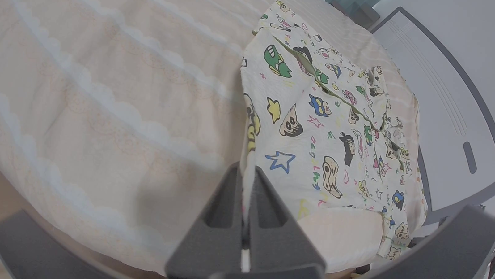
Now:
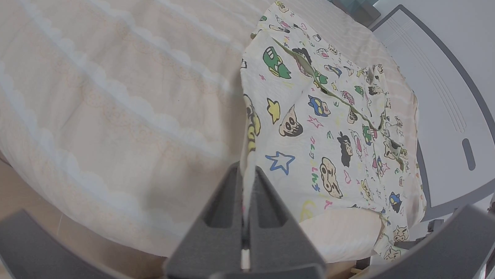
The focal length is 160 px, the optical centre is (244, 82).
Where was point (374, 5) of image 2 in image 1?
[373, 7]
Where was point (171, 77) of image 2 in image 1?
[161, 81]
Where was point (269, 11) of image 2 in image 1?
[270, 10]
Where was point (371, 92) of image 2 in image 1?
[372, 93]
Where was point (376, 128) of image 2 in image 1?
[377, 129]
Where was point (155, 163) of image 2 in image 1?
[142, 176]
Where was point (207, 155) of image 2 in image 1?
[199, 167]
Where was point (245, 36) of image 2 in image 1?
[242, 37]
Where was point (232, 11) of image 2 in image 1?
[230, 10]
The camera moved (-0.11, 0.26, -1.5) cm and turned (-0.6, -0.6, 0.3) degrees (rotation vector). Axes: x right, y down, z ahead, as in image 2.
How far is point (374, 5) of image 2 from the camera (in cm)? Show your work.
Match in image 1: (373, 7)
Lens distortion: too large to triangulate
Depth by eye ≈ 128.6 cm
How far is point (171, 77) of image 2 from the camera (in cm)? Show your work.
Match in image 1: (161, 81)
Lens distortion: too large to triangulate
Depth by eye ≈ 16.2 cm
